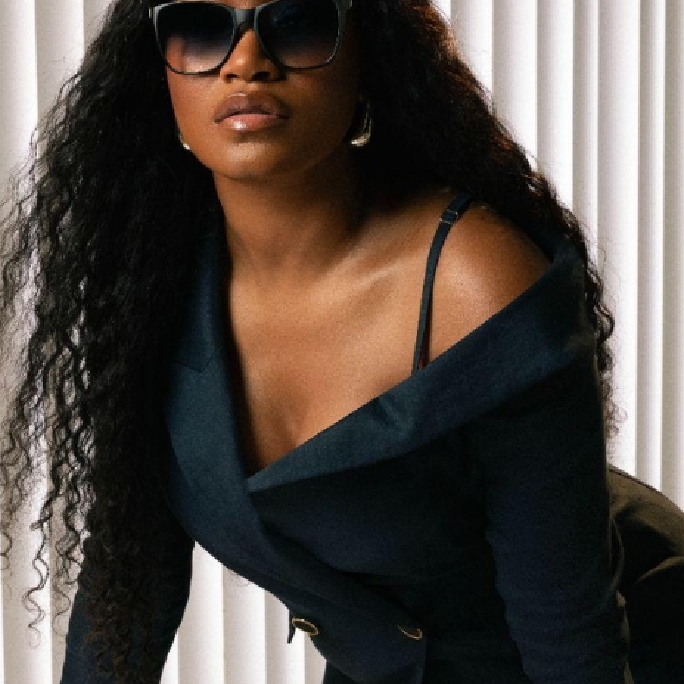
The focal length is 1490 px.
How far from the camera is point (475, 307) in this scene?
1.24 metres

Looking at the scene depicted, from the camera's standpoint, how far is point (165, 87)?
4.72ft

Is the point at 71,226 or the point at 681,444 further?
the point at 681,444

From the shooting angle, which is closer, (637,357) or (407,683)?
(407,683)

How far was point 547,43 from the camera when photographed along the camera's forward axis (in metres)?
2.83

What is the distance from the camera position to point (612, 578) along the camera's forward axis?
1.21m

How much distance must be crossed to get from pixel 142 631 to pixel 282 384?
0.30 m

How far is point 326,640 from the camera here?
1455 mm

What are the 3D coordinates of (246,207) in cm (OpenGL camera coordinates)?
(-8, 12, -133)

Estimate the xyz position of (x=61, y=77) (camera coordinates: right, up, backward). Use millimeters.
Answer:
(-506, 476, -2693)

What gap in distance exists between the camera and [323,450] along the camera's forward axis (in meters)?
1.27

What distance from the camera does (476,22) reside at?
2.83 meters

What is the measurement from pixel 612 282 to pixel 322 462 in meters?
1.69

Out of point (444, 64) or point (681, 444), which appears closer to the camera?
point (444, 64)

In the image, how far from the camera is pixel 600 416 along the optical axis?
1.22m

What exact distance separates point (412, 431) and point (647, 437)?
69.9 inches

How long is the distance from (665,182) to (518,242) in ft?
5.52

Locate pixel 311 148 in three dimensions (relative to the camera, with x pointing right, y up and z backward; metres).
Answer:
(-0.03, 0.16, -1.26)

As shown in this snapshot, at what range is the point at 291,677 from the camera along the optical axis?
280 cm

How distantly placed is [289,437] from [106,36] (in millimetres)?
412

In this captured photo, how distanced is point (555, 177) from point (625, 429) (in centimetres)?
50
